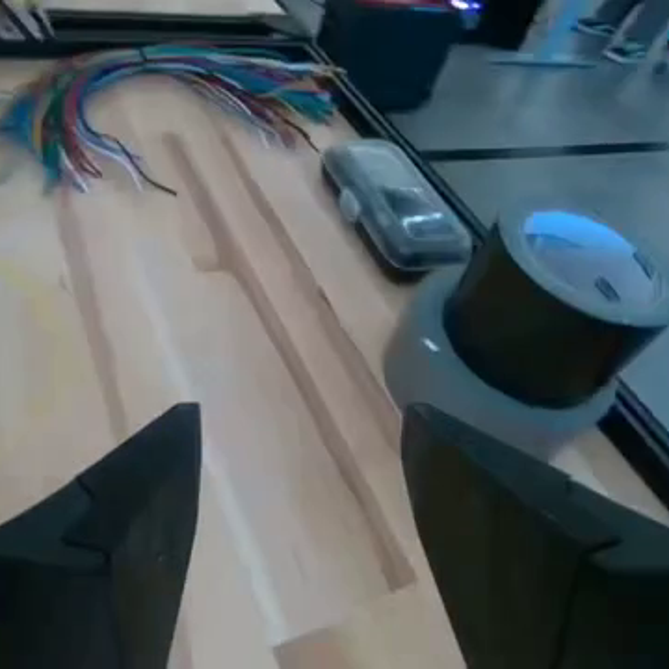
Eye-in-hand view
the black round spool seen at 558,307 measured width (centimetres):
11.1
